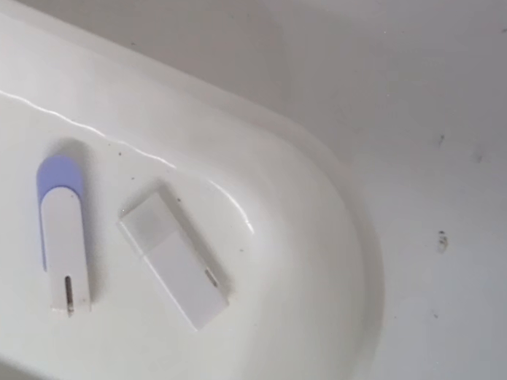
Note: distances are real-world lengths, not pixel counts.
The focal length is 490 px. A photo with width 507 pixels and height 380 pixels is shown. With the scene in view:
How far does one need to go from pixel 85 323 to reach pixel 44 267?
2.7 cm

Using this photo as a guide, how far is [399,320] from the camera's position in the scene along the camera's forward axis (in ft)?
0.782

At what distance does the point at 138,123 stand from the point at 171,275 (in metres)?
0.059

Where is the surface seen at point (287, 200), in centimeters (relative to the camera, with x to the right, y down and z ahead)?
(1.1, 0.4, 21.0)

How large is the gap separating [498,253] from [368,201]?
0.196ft

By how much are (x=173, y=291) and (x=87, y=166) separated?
5.9cm

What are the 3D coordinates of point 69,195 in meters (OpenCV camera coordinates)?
(-0.073, 0.002, 0.186)

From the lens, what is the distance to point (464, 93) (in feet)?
0.822

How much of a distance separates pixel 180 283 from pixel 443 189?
119 millimetres

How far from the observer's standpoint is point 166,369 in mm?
202

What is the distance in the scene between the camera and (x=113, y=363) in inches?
7.65

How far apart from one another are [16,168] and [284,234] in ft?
0.372

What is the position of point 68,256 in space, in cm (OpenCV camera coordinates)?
(-7.3, 2.5, 18.7)

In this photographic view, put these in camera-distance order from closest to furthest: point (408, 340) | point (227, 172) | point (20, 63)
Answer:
point (20, 63) < point (227, 172) < point (408, 340)

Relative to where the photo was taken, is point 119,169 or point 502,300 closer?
point 119,169

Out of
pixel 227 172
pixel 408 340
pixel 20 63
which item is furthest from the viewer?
pixel 408 340

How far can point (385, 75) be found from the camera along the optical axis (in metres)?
0.238

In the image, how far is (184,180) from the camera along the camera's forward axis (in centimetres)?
20.5

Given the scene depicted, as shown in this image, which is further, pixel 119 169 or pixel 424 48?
pixel 424 48

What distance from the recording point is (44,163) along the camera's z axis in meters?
0.184

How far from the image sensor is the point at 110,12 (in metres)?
0.195

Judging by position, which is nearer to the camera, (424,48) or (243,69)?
(243,69)

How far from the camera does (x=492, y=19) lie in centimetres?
25.6
